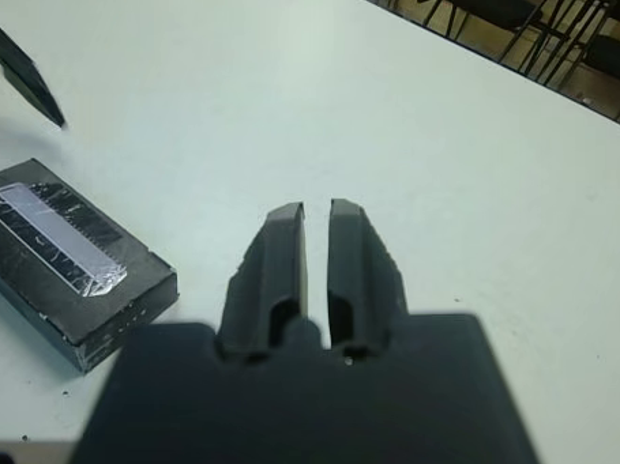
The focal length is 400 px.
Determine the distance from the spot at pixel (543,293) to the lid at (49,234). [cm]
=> 30.1
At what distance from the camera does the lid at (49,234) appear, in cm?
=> 19.8
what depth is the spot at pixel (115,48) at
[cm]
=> 37.9
